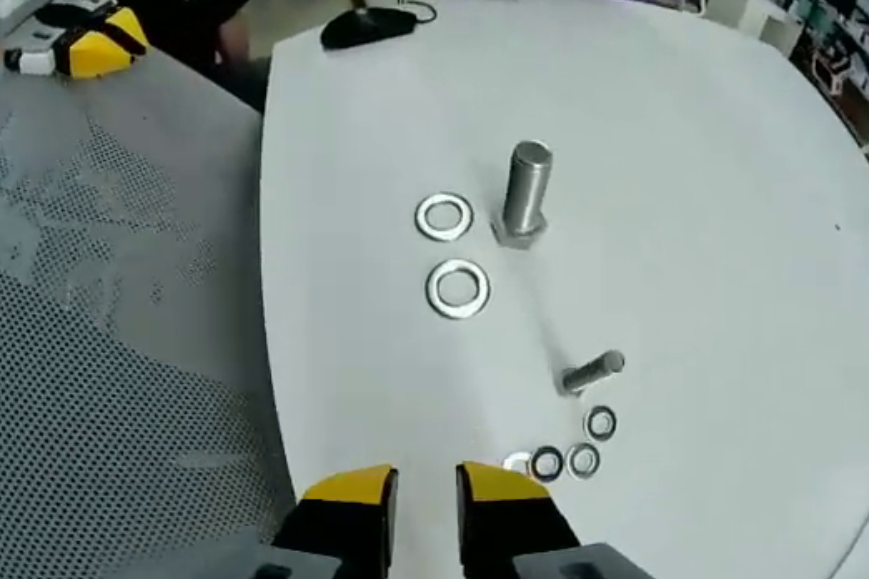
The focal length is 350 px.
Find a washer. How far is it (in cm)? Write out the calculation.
Location: (453, 200)
Endpoints: (415, 217), (471, 217)
Size in the image = 471 - 415 = 56 px
Real size ~ 3.6 cm
Distance = focal length * real size / size in the image = 350 * 3.6 / 56 = 22.5 cm
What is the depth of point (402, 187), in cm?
23.0
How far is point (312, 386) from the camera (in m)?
0.193
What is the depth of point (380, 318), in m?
0.200
